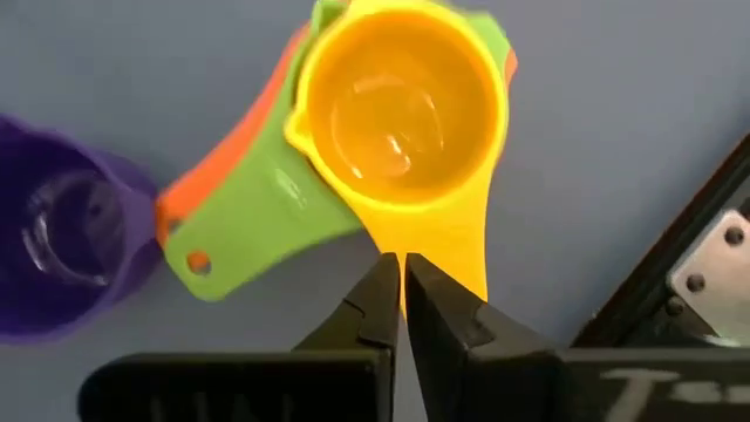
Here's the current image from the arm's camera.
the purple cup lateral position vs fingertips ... 0.157 m to the left.
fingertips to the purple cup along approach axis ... 0.075 m.
